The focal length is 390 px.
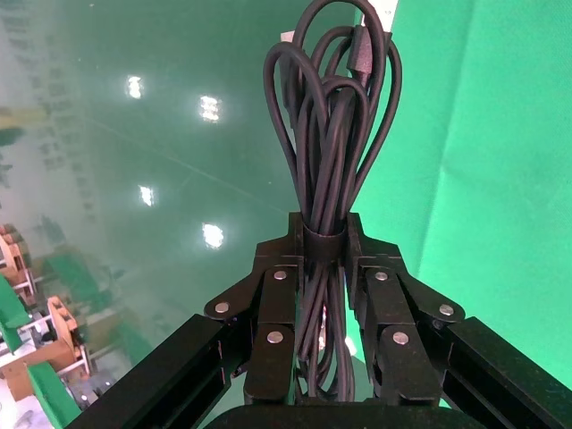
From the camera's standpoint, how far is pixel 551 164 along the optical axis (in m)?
0.295

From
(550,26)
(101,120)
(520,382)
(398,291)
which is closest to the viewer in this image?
(520,382)

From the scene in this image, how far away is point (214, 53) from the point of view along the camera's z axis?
1.683ft

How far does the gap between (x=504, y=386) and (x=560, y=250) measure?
288 mm

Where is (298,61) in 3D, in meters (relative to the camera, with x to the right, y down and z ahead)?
(0.004, -0.053, 0.134)

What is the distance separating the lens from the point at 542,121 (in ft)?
0.955

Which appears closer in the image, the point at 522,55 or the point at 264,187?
the point at 522,55

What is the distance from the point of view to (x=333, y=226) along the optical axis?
153 millimetres

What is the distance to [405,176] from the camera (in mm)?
385

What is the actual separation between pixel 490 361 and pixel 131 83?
714 mm

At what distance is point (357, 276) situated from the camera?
0.133 metres

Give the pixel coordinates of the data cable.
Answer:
(334, 116)

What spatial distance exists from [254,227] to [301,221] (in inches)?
16.51

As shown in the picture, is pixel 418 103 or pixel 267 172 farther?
pixel 267 172

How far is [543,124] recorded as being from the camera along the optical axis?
291 millimetres

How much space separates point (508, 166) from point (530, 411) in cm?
28.7

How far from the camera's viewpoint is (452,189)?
14.03 inches

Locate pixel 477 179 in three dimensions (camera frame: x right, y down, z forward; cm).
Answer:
(17.0, -3.1, 33.8)
